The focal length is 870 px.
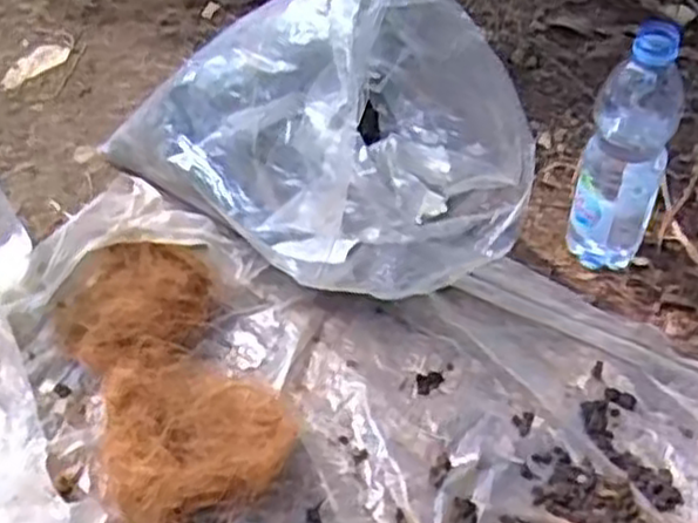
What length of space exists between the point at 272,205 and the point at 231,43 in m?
0.160

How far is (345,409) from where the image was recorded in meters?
0.721

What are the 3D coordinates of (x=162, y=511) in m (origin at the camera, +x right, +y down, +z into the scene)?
(-0.129, 0.173, 0.604)

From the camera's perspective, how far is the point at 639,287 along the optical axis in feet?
2.566

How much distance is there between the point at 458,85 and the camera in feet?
2.411

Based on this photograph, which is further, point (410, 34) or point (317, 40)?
point (410, 34)

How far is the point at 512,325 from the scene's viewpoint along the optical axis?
30.13 inches

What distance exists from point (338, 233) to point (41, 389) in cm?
29.4

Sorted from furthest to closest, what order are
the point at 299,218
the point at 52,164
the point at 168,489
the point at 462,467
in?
the point at 52,164 > the point at 299,218 > the point at 462,467 > the point at 168,489

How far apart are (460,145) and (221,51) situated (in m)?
0.239

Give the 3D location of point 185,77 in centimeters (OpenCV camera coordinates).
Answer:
(-15.4, -17.3, 81.5)

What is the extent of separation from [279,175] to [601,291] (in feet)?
1.006

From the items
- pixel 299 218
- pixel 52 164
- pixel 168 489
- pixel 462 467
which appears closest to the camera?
pixel 168 489

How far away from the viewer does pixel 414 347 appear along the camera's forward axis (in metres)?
0.754

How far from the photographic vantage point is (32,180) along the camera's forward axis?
0.939 metres

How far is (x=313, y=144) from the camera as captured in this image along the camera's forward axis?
2.284 ft

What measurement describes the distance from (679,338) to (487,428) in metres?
0.194

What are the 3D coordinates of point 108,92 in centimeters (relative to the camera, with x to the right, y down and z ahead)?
(-29.1, -20.5, 104.5)

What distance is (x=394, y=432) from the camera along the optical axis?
0.695 meters

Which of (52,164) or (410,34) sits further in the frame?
(52,164)

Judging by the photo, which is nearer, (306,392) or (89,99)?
(306,392)

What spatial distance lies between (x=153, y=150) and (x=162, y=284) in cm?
17.4

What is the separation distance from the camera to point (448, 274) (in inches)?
26.27
